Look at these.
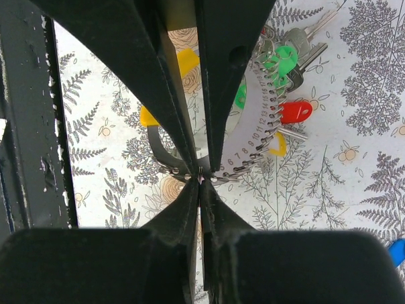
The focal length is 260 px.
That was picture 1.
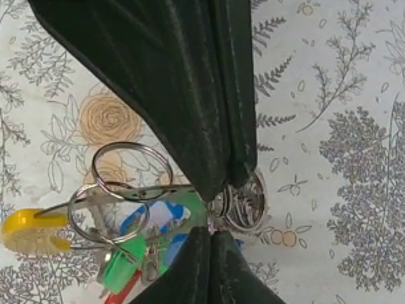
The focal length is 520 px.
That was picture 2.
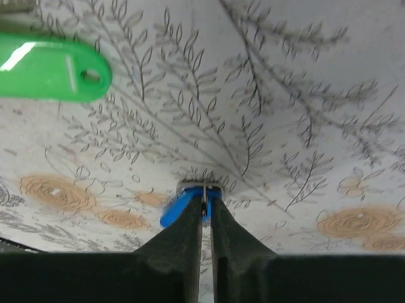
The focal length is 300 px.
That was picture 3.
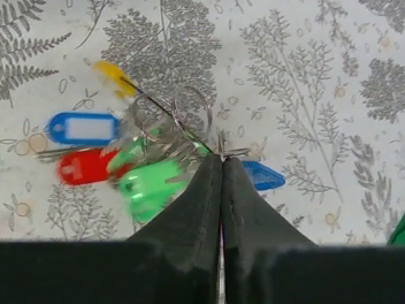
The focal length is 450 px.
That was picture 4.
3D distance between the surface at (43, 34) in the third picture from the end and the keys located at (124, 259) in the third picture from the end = 155 millimetres.
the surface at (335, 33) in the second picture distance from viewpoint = 366 millimetres.
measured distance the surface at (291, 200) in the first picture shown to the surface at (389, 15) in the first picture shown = 183 millimetres.
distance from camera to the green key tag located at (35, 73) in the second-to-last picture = 93 millimetres.
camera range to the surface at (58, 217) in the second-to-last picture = 191 millimetres.
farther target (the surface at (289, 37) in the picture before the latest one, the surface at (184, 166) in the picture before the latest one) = The surface at (184, 166) in the picture before the latest one.
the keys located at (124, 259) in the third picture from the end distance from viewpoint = 306 millimetres.
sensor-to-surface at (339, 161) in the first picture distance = 250 millimetres.
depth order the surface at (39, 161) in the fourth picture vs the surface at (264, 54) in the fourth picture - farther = The surface at (264, 54) in the fourth picture.
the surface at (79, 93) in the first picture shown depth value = 238 millimetres.
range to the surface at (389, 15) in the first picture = 223 millimetres.
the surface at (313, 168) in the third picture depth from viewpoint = 128 millimetres.
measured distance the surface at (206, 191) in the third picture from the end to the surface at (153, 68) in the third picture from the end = 33 millimetres.
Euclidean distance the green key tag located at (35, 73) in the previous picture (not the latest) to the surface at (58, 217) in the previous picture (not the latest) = 126 millimetres.
